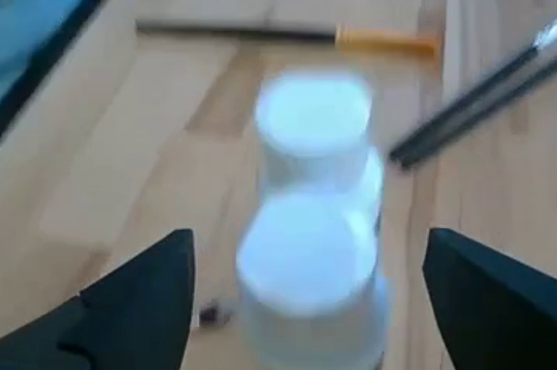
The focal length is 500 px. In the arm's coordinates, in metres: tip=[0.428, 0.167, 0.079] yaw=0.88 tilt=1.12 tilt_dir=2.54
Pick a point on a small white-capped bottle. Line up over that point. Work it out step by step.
Small white-capped bottle: at (313, 284)
Where the gripper would land: (319, 244)
Offset right in the picture ~ 0.000 m
Offset up in the picture ~ -0.017 m
Picture right, in the arm's axes = (cos(yaw), sin(yaw)) = (cos(0.88), sin(0.88)) = (0.637, 0.771)
Picture up, in the arm's axes = (-sin(yaw), cos(yaw)) = (-0.771, 0.637)
Move = offset right * picture right + offset up * picture up = 0.000 * (0.637, 0.771) + (-0.017) * (-0.771, 0.637) = (0.013, -0.011) m
Goal = tip + move = (0.428, 0.167) + (0.013, -0.011) = (0.441, 0.156) m
Length of the move = sqrt(0.013**2 + (-0.011)**2) = 0.017 m
Lined up before the move (within 0.02 m)? 0.017 < 0.02, so yes
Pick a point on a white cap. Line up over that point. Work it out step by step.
White cap: at (313, 104)
Where the gripper would land: (319, 244)
Offset right in the picture ~ 0.002 m
Offset up in the picture ~ 0.028 m
Picture right, in the arm's axes = (cos(yaw), sin(yaw)) = (cos(0.88), sin(0.88)) = (0.637, 0.771)
Picture up, in the arm's axes = (-sin(yaw), cos(yaw)) = (-0.771, 0.637)
Move = offset right * picture right + offset up * picture up = 0.002 * (0.637, 0.771) + 0.028 * (-0.771, 0.637) = (-0.020, 0.019) m
Goal = tip + move = (0.428, 0.167) + (-0.020, 0.019) = (0.408, 0.186) m
Length of the move = sqrt((-0.020)**2 + 0.019**2) = 0.028 m
Lined up before the move (within 0.02 m)? 0.028 >= 0.02, so no
